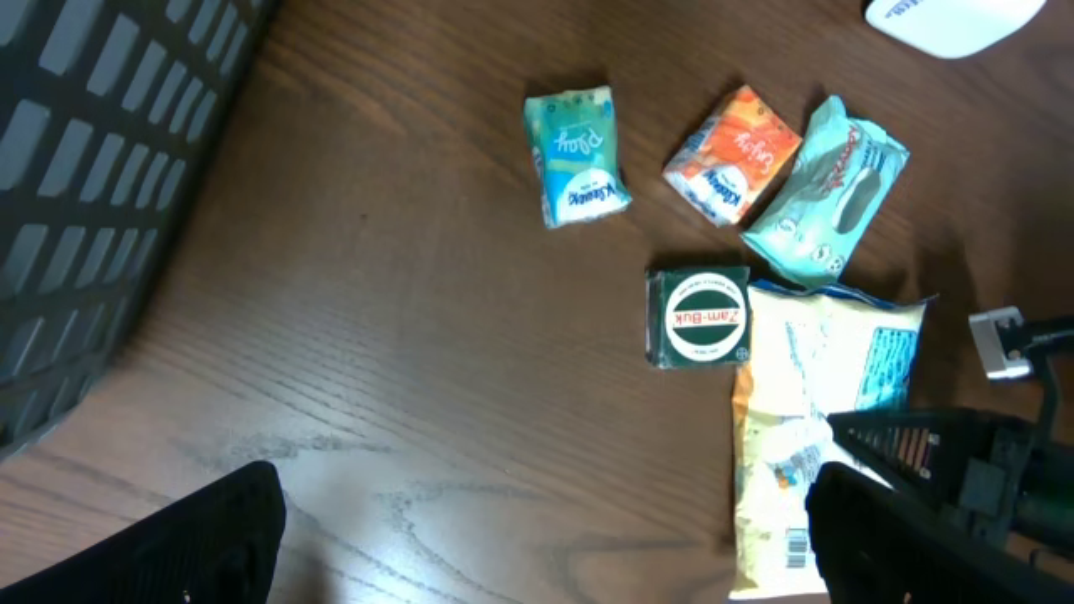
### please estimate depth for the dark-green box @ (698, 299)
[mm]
roughly 340 mm

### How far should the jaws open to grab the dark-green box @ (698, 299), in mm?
roughly 65 mm

